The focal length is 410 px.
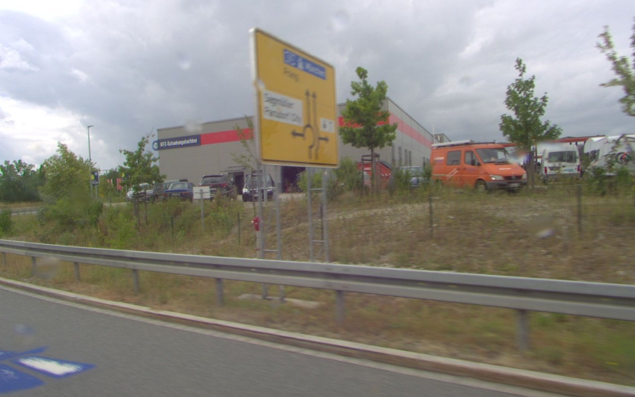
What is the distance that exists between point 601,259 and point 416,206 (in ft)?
21.4

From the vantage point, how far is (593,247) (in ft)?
26.5

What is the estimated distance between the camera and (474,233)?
31.7ft

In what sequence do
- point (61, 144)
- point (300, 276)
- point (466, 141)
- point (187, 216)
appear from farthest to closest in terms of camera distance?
1. point (61, 144)
2. point (187, 216)
3. point (466, 141)
4. point (300, 276)

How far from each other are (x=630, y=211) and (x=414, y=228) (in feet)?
14.6

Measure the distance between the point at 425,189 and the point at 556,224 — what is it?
6317 millimetres

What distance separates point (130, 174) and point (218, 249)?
40.8 feet

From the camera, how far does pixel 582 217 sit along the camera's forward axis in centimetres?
867

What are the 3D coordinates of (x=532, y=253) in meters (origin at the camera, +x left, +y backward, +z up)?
(-4.27, -8.51, -1.06)

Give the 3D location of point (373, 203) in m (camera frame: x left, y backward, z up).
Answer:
(-2.04, -15.27, -0.17)

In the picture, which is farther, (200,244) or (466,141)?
(466,141)

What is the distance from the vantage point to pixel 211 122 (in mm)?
40044

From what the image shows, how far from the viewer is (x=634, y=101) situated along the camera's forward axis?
31.8ft

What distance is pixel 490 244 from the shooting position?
30.0ft

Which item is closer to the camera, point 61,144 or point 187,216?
point 187,216

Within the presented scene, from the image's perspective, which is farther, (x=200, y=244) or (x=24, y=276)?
(x=200, y=244)

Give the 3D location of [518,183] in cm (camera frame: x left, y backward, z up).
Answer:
(-832, -1772, 60)

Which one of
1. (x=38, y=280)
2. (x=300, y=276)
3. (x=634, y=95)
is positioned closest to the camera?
(x=300, y=276)

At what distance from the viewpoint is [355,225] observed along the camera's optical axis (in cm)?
1230

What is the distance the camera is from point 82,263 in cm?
920

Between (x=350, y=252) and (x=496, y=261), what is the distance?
10.7ft

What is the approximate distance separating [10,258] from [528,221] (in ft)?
45.5

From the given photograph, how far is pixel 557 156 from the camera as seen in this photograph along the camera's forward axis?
89.7 feet
